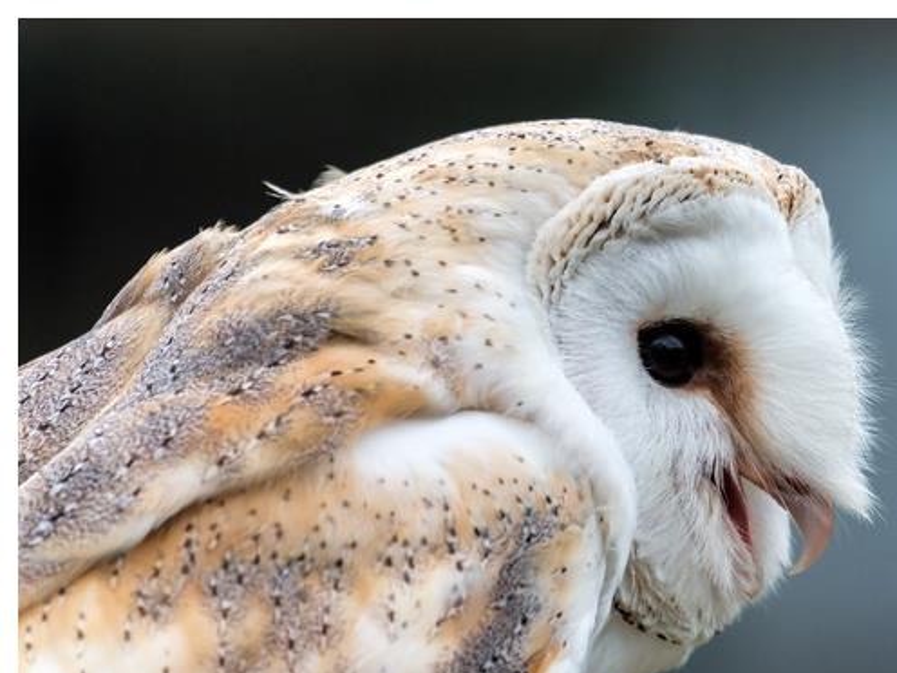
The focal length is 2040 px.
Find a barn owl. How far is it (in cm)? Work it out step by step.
Position in the image: (438, 438)
Edge pixels: (26, 583), (850, 301)
Apparent size = √((850 − 26)² + (583 − 301)²) = 871 px
Real size ≈ 15.5 cm
Distance from the camera = focal length × real size ÷ apparent size = 2040 × 15.5 ÷ 871 = 36.3 cm
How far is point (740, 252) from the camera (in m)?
0.38
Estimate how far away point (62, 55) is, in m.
0.39
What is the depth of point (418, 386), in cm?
35.7
